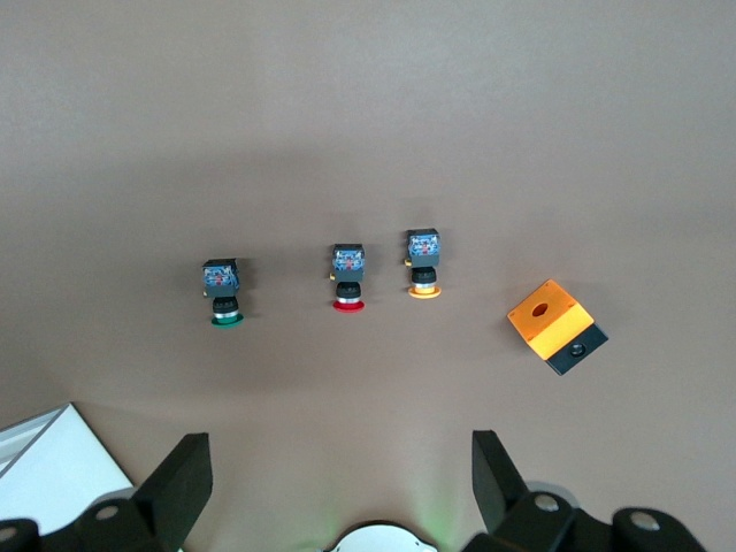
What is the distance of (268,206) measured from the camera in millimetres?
510

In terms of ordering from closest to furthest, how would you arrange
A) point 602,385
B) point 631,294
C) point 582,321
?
point 582,321 < point 631,294 < point 602,385

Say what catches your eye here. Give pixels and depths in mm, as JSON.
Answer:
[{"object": "cabinet", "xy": [53, 466], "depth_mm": 523}, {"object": "green-capped button", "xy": [222, 291], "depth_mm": 510}]

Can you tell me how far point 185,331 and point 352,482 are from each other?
12.95 inches

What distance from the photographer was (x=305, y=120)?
1.566ft

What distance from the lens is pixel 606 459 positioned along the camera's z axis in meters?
0.664

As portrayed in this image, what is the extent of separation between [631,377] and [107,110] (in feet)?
2.392

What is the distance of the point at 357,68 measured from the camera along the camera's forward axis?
18.13 inches

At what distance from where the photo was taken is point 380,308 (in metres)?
0.561

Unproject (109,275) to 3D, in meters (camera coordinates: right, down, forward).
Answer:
(-0.314, -0.003, 0.532)

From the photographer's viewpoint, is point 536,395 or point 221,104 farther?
point 536,395

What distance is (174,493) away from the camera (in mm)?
121

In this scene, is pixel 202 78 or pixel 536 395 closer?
pixel 202 78

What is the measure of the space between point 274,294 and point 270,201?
0.115 m

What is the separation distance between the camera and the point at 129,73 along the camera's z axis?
454 millimetres

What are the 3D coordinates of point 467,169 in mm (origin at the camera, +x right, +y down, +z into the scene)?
(109, -122, 502)

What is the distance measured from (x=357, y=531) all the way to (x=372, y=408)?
223mm

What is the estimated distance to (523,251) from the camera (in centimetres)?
54.1
